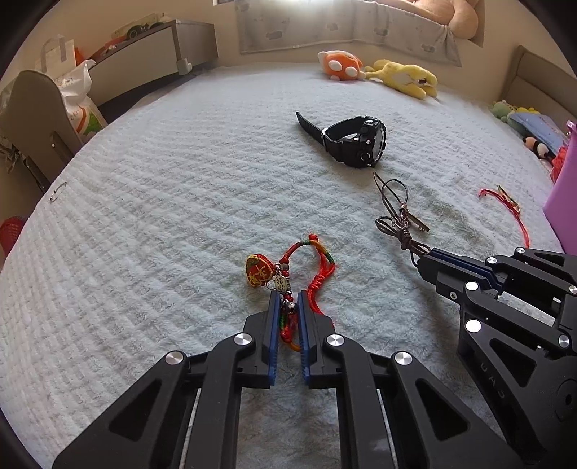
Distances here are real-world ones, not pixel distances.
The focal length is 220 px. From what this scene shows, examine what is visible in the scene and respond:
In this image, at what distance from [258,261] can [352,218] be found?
3.25 inches

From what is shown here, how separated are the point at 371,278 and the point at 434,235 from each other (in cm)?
7.5

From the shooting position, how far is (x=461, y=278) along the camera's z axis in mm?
96

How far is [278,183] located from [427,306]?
0.156 m

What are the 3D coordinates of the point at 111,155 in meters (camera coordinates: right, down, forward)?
(-0.306, -0.148, 0.270)

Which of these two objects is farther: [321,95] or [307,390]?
[321,95]

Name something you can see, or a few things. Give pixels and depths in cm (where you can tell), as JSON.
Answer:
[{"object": "pale blanket", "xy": [162, 216], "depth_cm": 17.4}, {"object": "red-and-rainbow cord bracelet", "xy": [309, 267]}]

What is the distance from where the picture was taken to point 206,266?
5.61 inches

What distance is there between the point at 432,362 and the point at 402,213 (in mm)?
118

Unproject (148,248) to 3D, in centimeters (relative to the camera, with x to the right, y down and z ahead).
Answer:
(-11.3, 0.6, 15.3)

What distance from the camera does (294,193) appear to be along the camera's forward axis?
7.35 inches

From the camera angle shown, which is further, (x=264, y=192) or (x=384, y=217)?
(x=264, y=192)

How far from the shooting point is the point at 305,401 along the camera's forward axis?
0.296ft

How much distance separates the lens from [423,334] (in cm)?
10.7

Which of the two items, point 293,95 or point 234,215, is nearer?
point 234,215

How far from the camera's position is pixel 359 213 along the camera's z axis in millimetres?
170

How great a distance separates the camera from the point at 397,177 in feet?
0.657

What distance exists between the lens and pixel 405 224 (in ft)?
0.508
